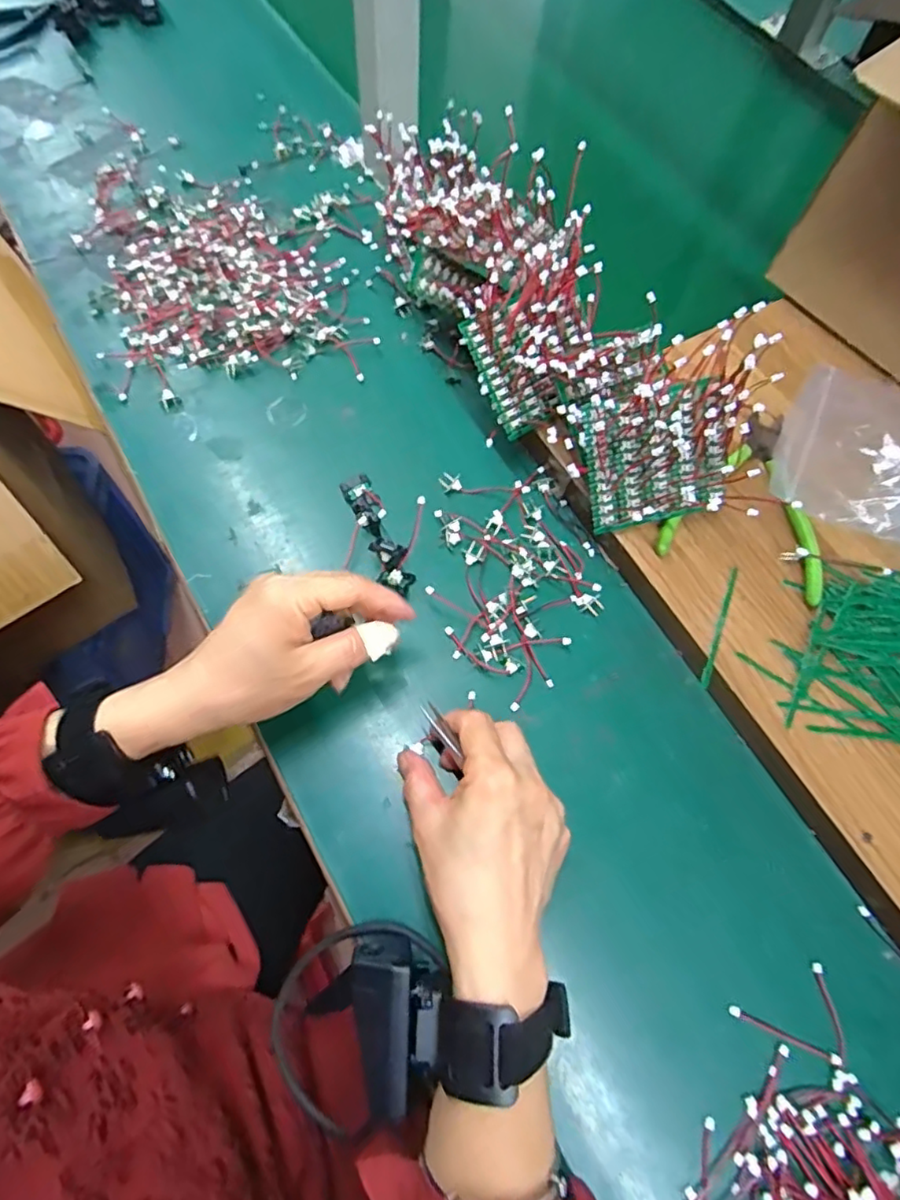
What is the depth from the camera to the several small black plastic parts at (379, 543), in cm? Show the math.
Edge pixels: (355, 478), (406, 598)
Actual span parallel to the image plane ≈ 8.8 cm
Span in the image = √((406 − 355)² + (598 − 478)²) = 130 px
Focal length ≈ 610 px
Distance = focal length × actual span ÷ span in the image = 610 × 8.8 ÷ 130 = 41.3 cm
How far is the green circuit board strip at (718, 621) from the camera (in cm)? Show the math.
Edge pixels: (736, 568), (703, 686)
Actual span parallel to the image plane ≈ 7.6 cm
Span in the image = √((736 − 703)² + (686 − 568)²) = 123 px
Distance = focal length × actual span ÷ span in the image = 610 × 7.6 ÷ 123 = 37.7 cm
